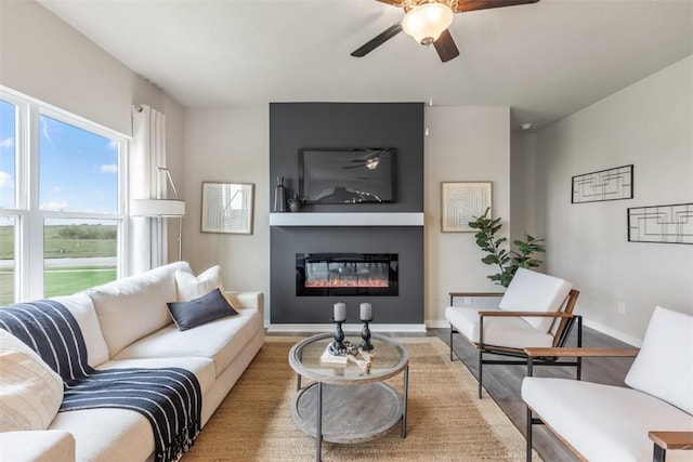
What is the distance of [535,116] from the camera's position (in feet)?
13.7

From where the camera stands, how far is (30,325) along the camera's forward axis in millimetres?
1551

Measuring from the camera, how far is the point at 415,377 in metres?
2.54

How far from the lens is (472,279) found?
3910 millimetres

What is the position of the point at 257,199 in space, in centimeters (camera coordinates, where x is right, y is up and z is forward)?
(-115, 40, 392)

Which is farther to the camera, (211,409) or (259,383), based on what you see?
(259,383)

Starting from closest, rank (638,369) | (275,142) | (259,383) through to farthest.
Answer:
(638,369) < (259,383) < (275,142)

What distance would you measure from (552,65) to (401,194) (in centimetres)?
189

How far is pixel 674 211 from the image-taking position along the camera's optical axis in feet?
9.44

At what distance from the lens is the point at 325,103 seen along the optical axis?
371 cm

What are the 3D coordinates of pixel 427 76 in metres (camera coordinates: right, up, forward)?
(0.81, 1.55, 3.07)

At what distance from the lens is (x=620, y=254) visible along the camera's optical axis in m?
3.43

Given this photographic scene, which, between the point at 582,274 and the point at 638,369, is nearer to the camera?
the point at 638,369

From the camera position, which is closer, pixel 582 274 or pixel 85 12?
pixel 85 12

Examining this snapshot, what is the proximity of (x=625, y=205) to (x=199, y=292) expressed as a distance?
4.51 meters

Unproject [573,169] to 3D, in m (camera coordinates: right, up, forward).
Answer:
(3.08, 0.84, 4.15)

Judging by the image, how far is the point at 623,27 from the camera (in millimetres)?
2312

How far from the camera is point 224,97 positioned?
3621 millimetres

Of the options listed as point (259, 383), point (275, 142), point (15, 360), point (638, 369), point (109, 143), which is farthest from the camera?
point (275, 142)

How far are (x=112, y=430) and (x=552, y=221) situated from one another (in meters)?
5.29

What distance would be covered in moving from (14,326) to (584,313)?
536 cm

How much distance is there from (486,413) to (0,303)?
330cm

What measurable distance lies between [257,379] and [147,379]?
104 cm
